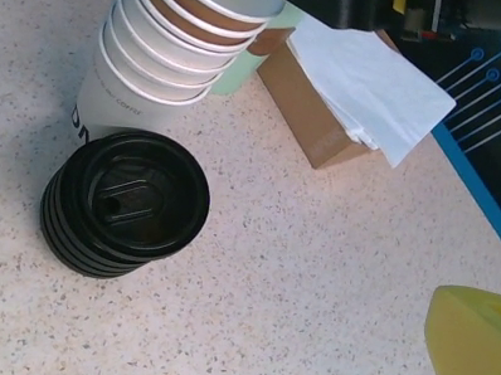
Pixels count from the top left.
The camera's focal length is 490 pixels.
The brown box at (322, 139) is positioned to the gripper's right.
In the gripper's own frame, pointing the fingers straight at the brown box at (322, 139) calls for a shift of 0.118 m right and 0.169 m down.
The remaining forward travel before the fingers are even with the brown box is 0.386 m.
